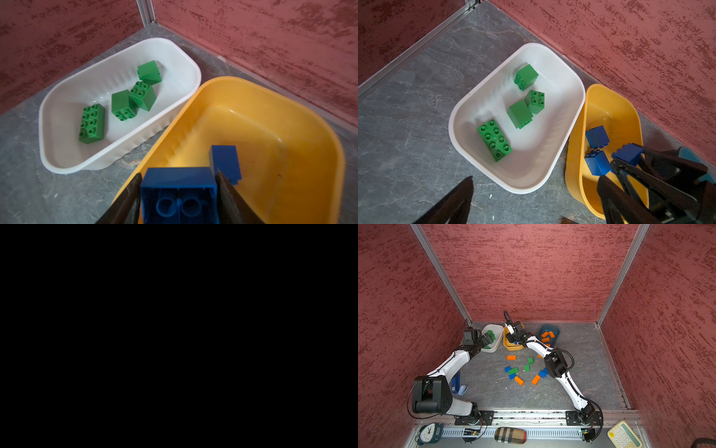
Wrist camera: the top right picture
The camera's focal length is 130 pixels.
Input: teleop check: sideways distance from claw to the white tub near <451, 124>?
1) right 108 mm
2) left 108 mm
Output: 2
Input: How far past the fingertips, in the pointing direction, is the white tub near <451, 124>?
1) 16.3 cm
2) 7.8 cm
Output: 2
